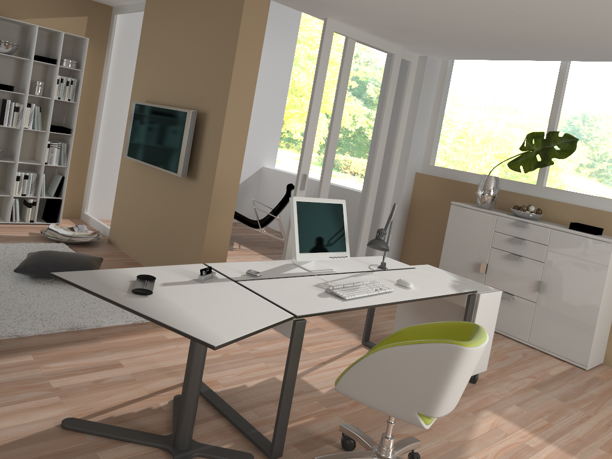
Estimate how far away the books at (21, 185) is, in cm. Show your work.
Edge pixels: (22, 172), (22, 195)
True span ≈ 25.8 cm
Apparent span = 195 − 172 = 23 px
Focal length ≈ 530 px
Depth = focal length × true span / apparent span = 530 × 25.8 / 23 = 594.5 cm
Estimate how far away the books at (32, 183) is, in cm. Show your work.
Edge pixels: (34, 172), (30, 196)
True span ≈ 27.2 cm
Apparent span = √((34 − 30)² + (196 − 172)²) = 24 px
Depth = focal length × true span / apparent span = 530 × 27.2 / 24 = 600.7 cm
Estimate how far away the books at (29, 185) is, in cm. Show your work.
Edge pixels: (31, 172), (27, 196)
True span ≈ 26.6 cm
Apparent span = √((31 − 27)² + (196 − 172)²) = 24 px
Depth = focal length × true span / apparent span = 530 × 26.6 / 24 = 587.4 cm
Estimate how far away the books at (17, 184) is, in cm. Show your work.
Edge pixels: (18, 172), (15, 196)
True span ≈ 26.9 cm
Apparent span = √((18 − 15)² + (196 − 172)²) = 24 px
Depth = focal length × true span / apparent span = 530 × 26.9 / 24 = 594.0 cm
